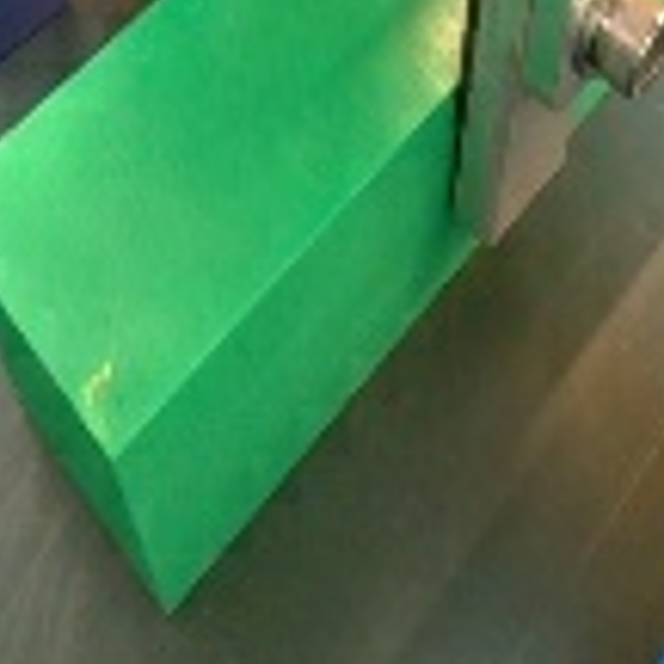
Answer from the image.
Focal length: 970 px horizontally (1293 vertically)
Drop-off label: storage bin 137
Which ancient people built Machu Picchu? The Inca
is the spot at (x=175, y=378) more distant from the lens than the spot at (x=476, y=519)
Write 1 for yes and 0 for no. 0
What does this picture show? A large green block with sharp edges rests on a dark, brownish surface, with a metal and plastic-looking part against it at the upper right.
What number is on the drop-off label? The drop-off label says storage bin 137.
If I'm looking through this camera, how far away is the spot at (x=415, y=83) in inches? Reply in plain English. From where the picture was taken, the spot at (x=415, y=83) is about 5.5 inches away.
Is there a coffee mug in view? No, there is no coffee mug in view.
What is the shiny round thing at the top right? It looks like a metal bolt or a similar round metal fitting.
